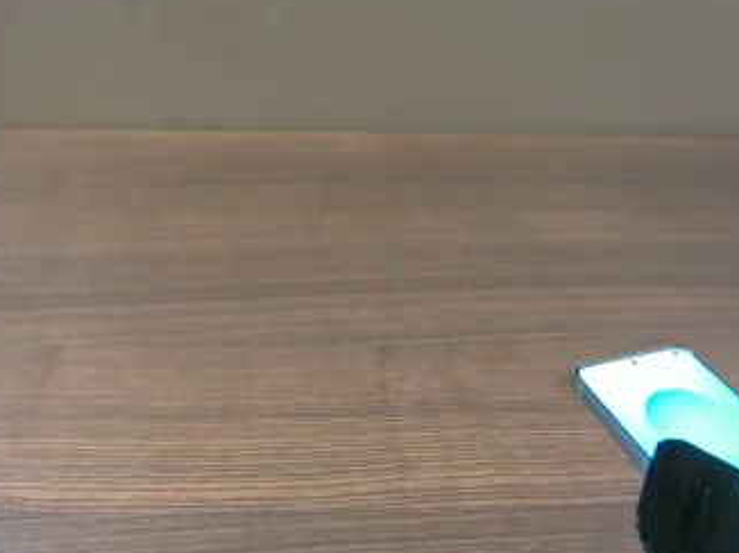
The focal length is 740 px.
Along the approach axis, how far is the phone ahead of the jaws, in inches? Number only.
Answer:
8
How far across, left or right, is the phone from the jaws, in inches? Number only. Positive means right.
Answer:
7
